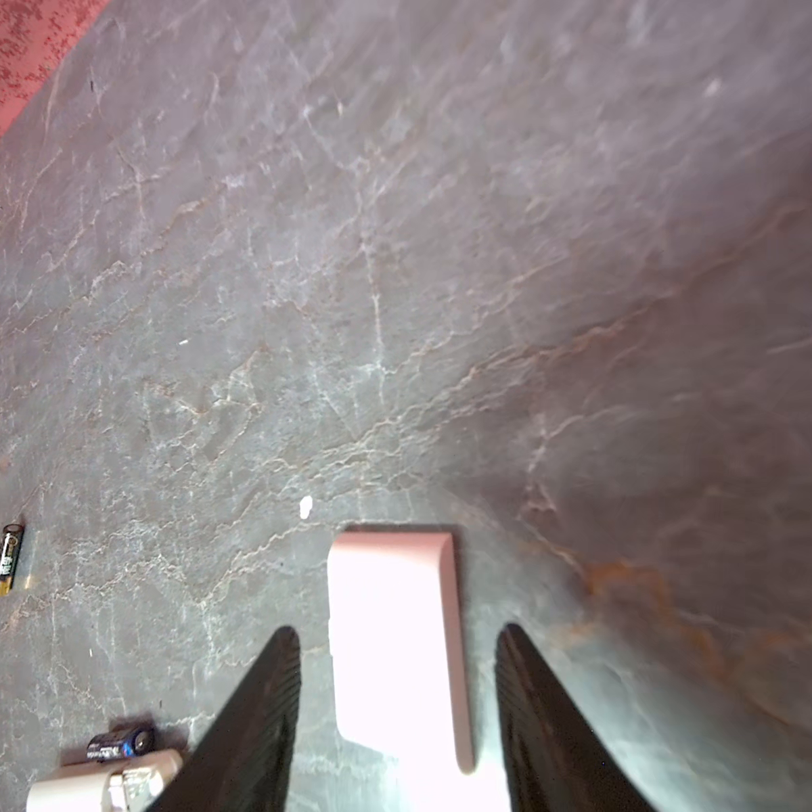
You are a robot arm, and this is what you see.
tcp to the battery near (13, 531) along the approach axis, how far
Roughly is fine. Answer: Approx. 0.16 m.
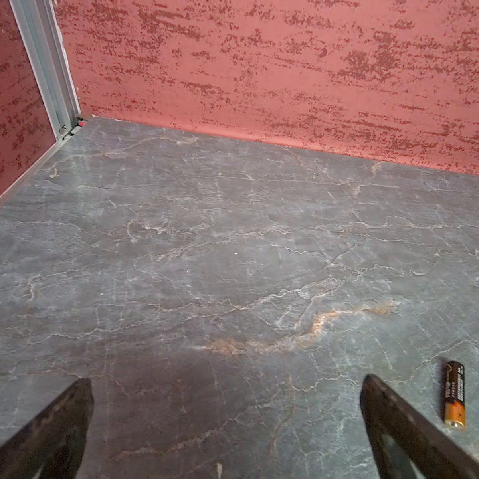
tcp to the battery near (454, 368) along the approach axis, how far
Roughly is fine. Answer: Approx. 0.07 m.
